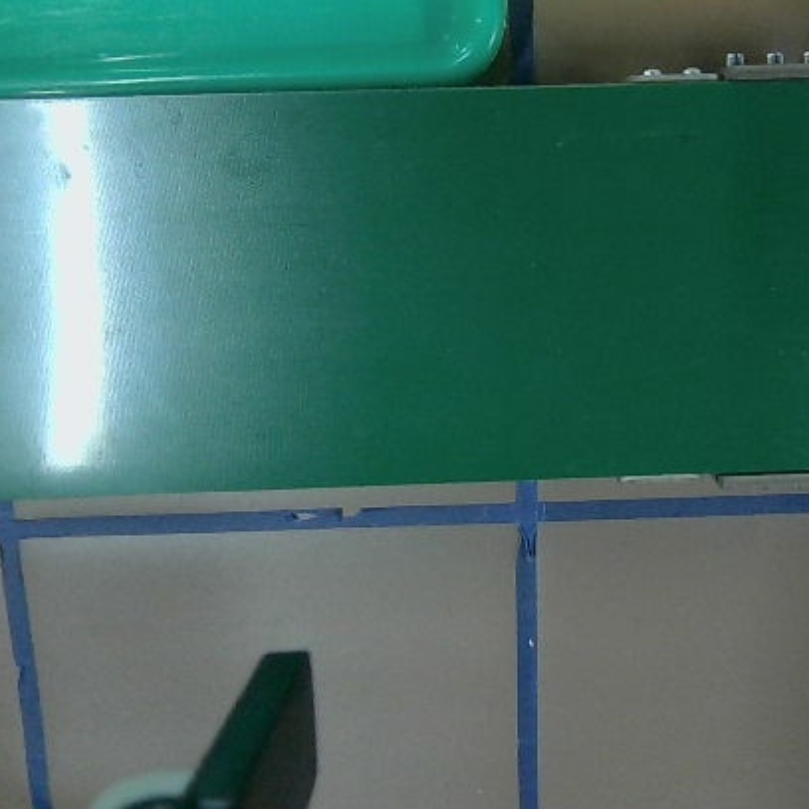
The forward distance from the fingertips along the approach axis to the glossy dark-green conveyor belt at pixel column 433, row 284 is 0.192m.
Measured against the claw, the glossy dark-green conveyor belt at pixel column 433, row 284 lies left.
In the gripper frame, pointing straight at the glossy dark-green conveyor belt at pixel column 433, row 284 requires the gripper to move up.
